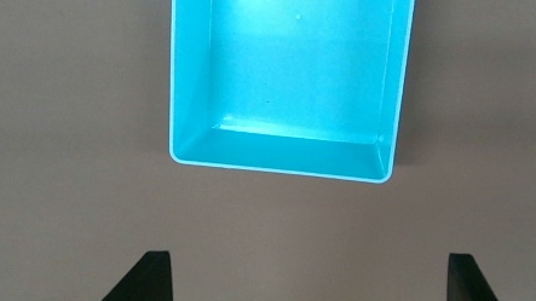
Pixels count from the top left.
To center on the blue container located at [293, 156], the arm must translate left.
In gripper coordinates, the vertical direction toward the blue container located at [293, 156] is down.
